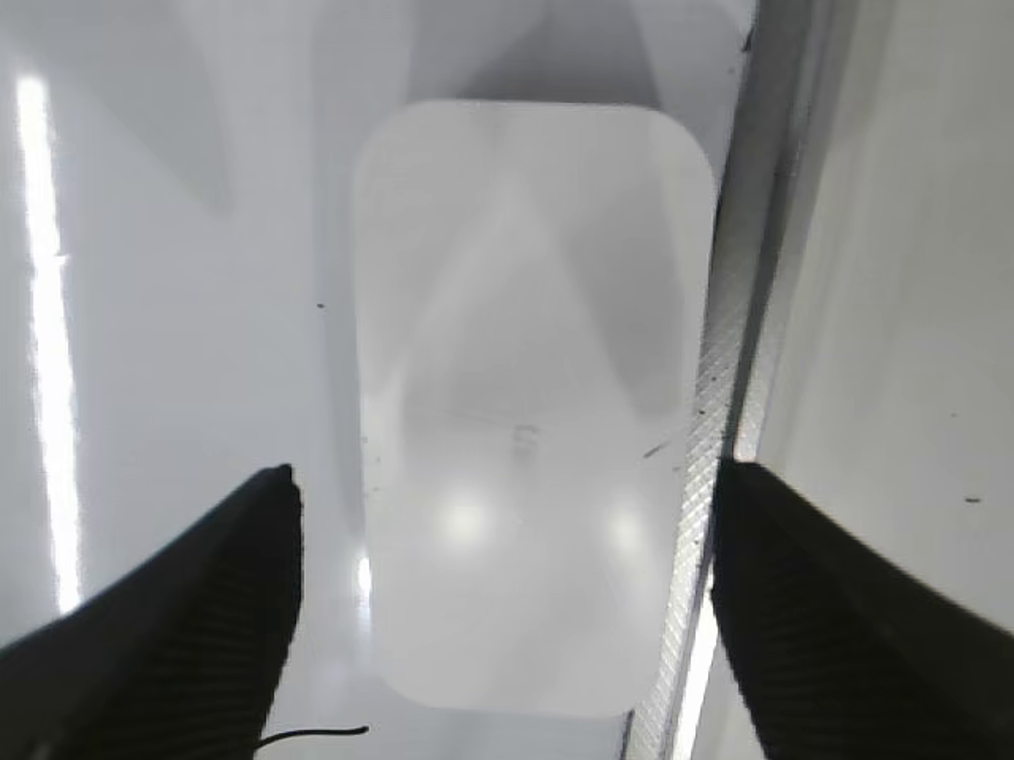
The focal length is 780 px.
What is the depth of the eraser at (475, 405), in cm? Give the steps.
Real span ~ 5.8 cm
Edges: (362, 401), (686, 415)
Span in pixels = sqrt((686 - 362)**2 + (415 - 401)**2) = 324 px
Depth = focal length * real span / span in pixels = 780 * 5.8 / 324 = 14.0 cm
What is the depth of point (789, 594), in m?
0.093
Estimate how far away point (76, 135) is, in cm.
15.3
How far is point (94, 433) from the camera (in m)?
0.179
